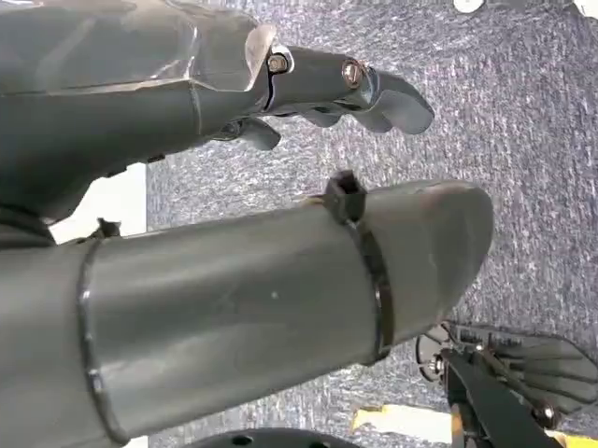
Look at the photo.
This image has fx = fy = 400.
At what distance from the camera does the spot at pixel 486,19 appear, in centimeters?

55.8 centimeters.

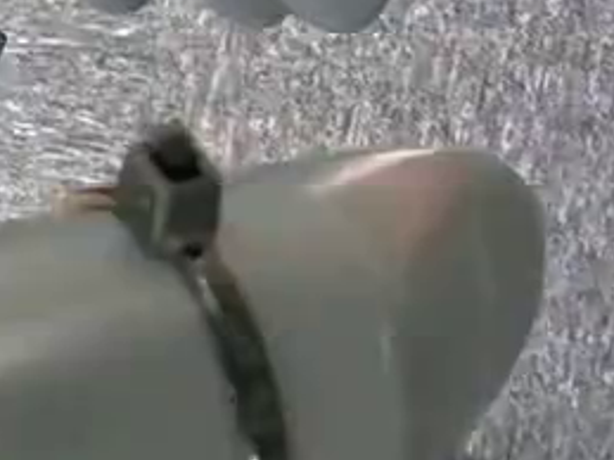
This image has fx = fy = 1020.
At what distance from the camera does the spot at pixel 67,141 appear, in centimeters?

74.7 centimeters.

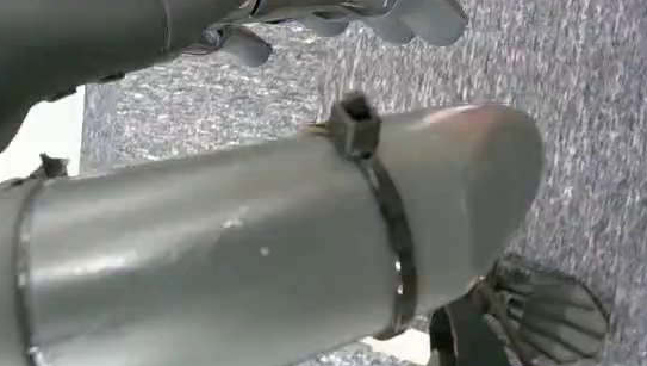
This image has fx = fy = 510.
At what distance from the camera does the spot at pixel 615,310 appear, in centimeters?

53.2 centimeters.

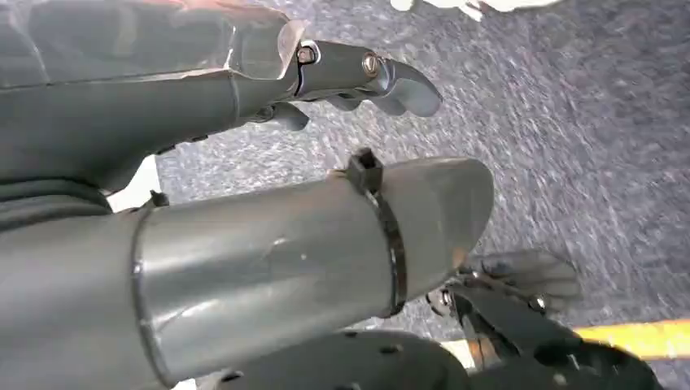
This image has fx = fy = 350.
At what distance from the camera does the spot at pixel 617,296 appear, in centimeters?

48.5 centimeters.

